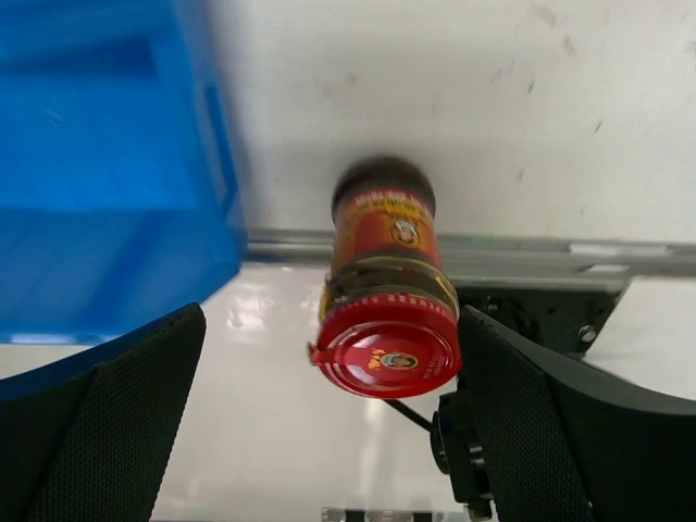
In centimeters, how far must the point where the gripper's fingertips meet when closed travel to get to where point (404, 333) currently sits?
3.8

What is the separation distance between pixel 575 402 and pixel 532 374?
0.017 metres

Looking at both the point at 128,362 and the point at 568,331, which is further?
the point at 568,331

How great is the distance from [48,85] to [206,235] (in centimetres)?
12.5

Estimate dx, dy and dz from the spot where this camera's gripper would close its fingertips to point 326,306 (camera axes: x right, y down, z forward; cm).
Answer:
(-0.3, 0.1, 4.0)

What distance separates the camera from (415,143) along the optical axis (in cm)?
26.0

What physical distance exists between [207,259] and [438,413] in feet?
0.567

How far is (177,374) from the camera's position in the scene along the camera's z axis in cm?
12.7

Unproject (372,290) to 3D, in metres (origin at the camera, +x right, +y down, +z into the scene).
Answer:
(0.010, 0.009, 0.172)

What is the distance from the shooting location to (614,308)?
0.342 meters

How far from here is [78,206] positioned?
29.5 cm

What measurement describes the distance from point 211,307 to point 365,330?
22.9 cm

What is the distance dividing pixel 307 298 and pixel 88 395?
268mm

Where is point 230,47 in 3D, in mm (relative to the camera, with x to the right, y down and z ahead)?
(-64, -118, 227)

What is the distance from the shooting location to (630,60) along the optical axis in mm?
225

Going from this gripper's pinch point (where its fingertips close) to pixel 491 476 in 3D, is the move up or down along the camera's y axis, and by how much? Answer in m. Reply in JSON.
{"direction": "down", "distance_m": 0.041}

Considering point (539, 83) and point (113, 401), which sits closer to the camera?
point (113, 401)

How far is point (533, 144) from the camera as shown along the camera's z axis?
259 millimetres

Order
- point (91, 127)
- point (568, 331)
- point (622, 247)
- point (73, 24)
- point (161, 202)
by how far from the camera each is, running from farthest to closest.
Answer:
point (568, 331) > point (622, 247) > point (161, 202) > point (91, 127) > point (73, 24)

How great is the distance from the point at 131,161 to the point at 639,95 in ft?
1.007

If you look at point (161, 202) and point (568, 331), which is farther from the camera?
point (568, 331)

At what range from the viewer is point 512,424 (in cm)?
10.1

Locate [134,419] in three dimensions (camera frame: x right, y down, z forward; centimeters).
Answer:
(-5.2, 3.7, 10.2)

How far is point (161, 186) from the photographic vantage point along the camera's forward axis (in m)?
0.282

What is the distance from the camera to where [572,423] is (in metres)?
0.074

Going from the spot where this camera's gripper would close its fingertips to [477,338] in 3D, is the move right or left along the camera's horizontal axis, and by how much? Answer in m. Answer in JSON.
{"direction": "right", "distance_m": 0.045}

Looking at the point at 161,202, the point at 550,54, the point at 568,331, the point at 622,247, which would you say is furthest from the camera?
the point at 568,331
